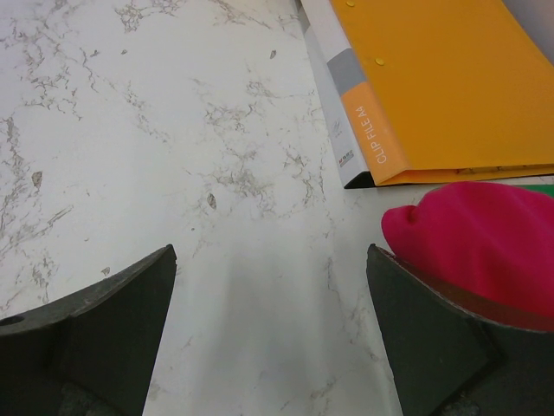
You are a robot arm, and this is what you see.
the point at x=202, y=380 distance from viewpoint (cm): 18
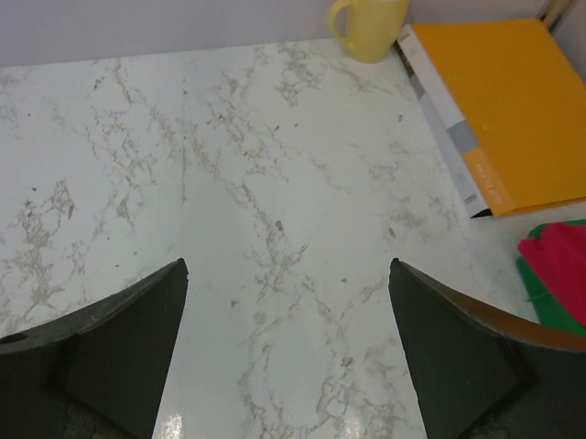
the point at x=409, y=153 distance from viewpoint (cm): 46
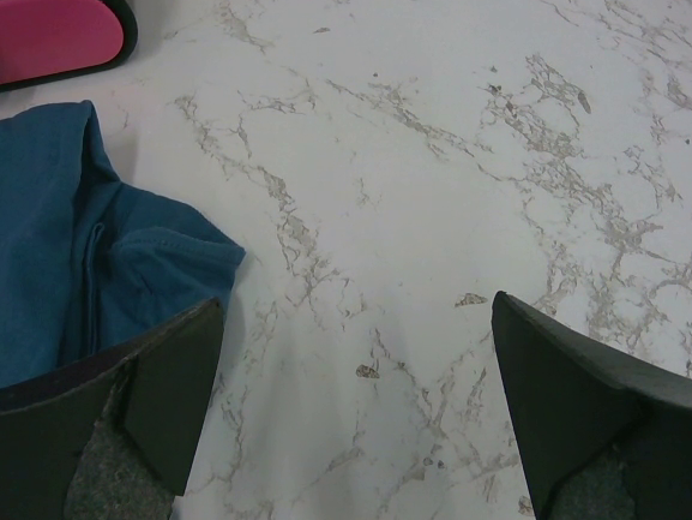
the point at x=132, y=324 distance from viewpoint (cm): 21
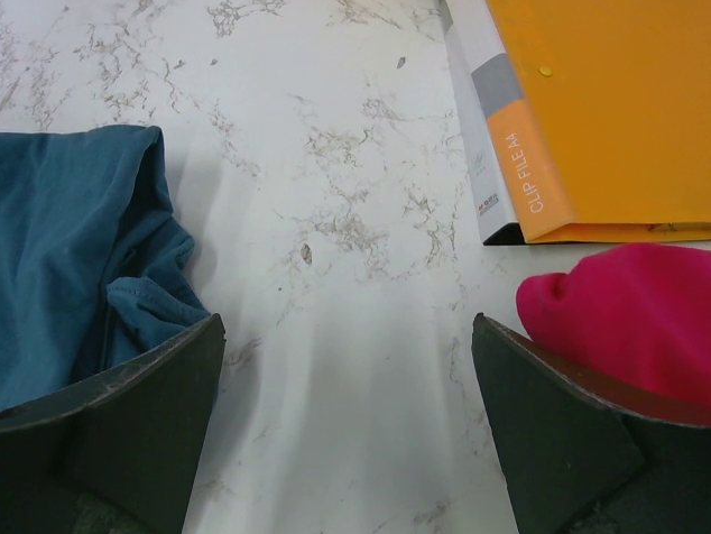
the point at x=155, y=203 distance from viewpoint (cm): 23
